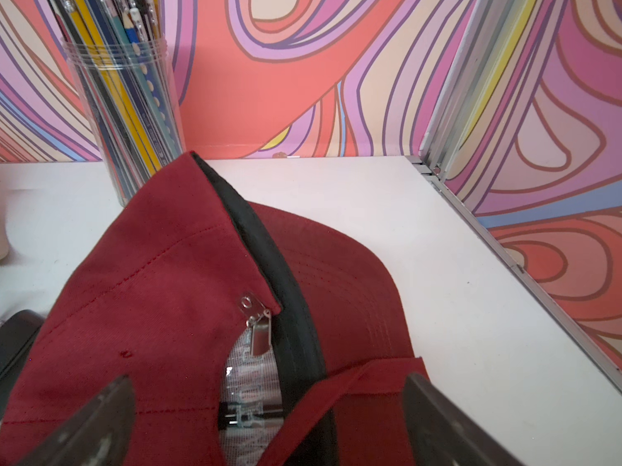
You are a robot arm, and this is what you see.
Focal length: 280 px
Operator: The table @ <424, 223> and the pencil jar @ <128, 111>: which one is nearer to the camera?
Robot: The pencil jar.
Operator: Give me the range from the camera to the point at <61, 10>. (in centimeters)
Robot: 17.8 cm.
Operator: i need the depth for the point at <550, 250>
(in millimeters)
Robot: 325 mm.
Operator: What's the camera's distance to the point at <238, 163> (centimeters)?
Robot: 38.4 cm.
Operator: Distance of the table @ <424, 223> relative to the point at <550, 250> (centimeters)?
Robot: 12.2 cm.
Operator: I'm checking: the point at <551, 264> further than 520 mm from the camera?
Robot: No.
